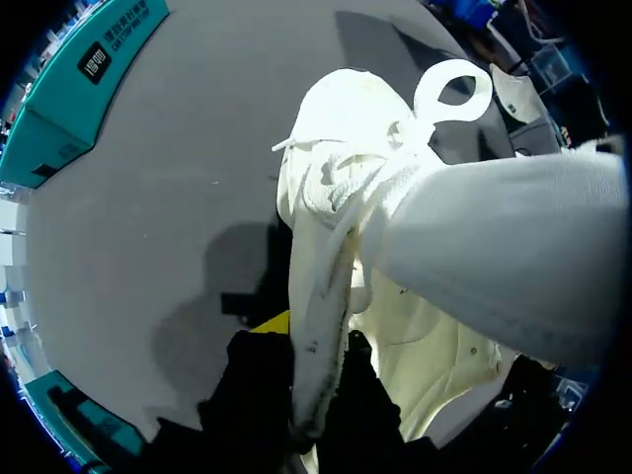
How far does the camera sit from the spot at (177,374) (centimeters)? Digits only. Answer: 13.6
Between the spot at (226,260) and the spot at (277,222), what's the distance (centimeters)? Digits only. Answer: 4.8
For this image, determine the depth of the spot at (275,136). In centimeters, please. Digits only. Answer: 15.6
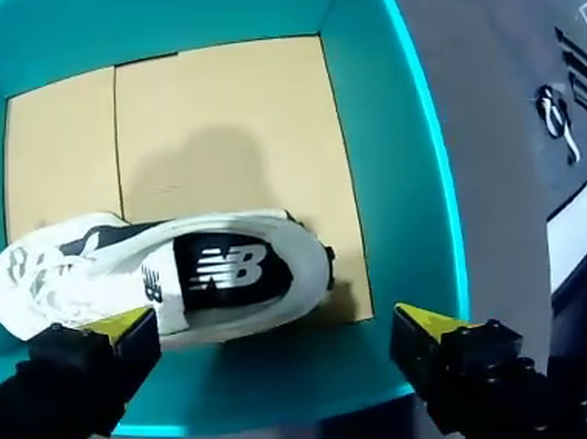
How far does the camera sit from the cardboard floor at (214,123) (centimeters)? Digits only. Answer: 27.9
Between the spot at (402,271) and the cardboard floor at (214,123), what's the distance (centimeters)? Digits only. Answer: 20.1
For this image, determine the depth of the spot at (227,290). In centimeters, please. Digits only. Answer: 22.5
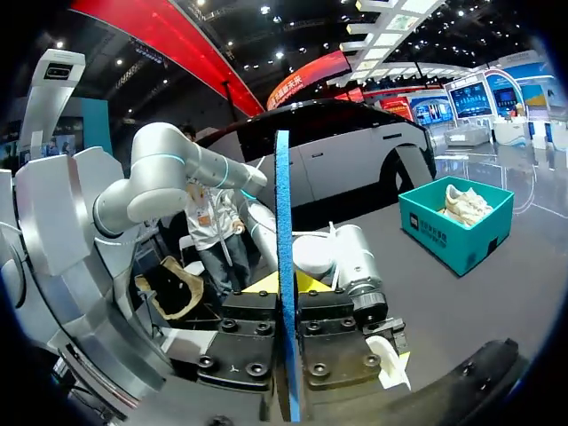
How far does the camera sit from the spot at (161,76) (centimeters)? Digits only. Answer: 377.2
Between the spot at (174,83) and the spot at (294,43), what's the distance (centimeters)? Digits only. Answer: 406.1
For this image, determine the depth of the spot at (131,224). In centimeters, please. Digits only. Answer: 31.4
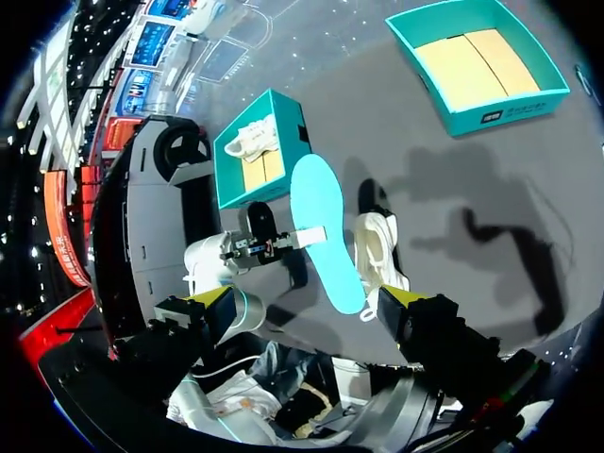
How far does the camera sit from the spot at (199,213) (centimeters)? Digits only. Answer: 250.4
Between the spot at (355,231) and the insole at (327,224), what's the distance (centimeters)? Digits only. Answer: 16.3
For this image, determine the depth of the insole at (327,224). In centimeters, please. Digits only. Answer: 29.7
